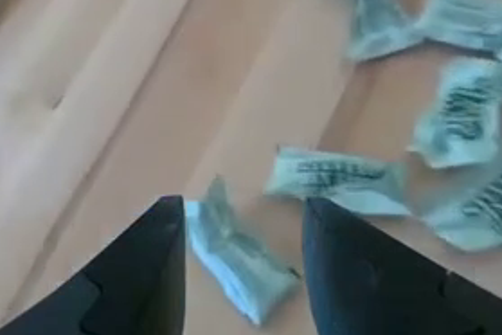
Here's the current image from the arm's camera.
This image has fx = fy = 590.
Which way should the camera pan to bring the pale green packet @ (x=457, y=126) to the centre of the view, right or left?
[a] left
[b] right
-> b
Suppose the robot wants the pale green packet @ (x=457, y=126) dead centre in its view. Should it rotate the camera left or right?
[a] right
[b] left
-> a
